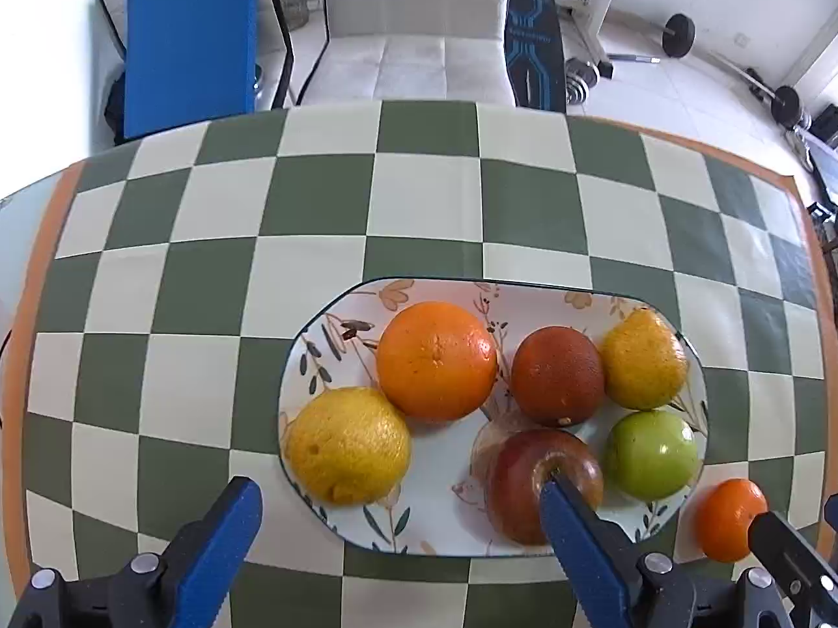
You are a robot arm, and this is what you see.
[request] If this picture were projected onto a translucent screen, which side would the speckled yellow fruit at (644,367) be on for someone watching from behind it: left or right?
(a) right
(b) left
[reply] b
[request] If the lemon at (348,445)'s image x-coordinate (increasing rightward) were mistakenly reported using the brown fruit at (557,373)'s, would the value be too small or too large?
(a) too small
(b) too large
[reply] b
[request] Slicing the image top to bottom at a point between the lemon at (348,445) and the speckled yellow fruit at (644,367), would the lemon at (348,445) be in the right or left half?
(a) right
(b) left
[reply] b
